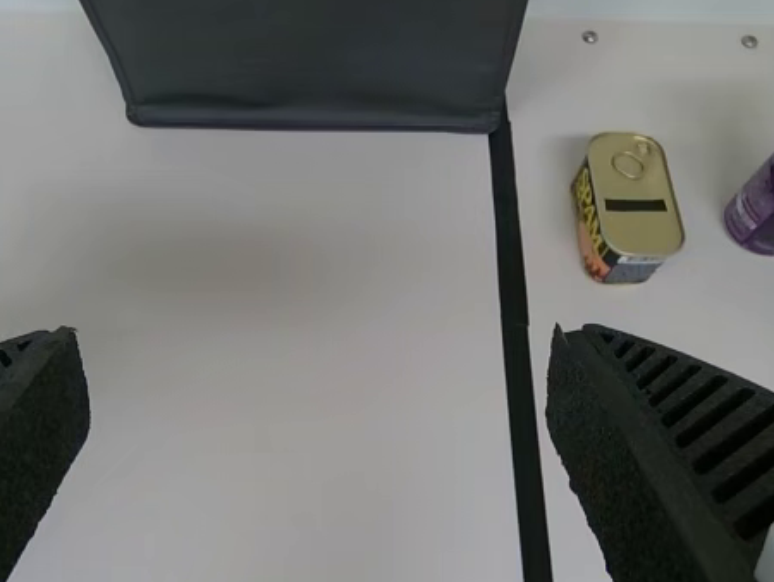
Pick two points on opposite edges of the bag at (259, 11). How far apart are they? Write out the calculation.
True size ≈ 29.3 cm
Endpoints: (86, 11), (523, 11)
Size in the image = 523 - 86 = 437 px
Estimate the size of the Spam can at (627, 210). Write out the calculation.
True size ≈ 10.9 cm
Endpoints: (616, 133), (638, 281)
Size in the image = √((638 - 616)² + (281 - 133)²) = 150 px
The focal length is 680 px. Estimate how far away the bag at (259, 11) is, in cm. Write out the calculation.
Distance from the camera = focal length × true size / size in the image = 680 × 29.3 / 437 = 45.6 cm
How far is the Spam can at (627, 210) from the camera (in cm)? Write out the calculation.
Distance from the camera = focal length × true size / size in the image = 680 × 10.9 / 150 = 49.4 cm
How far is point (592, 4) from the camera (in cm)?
59.2
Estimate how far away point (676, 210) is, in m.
0.463
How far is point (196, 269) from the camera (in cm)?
49.2
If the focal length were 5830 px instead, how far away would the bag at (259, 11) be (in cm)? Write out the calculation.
Distance from the camera = focal length × true size / size in the image = 5830 × 29.3 / 437 = 390.9 cm
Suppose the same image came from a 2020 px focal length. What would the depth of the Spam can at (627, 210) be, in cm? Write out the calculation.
Distance from the camera = focal length × true size / size in the image = 2020 × 10.9 / 150 = 146.8 cm
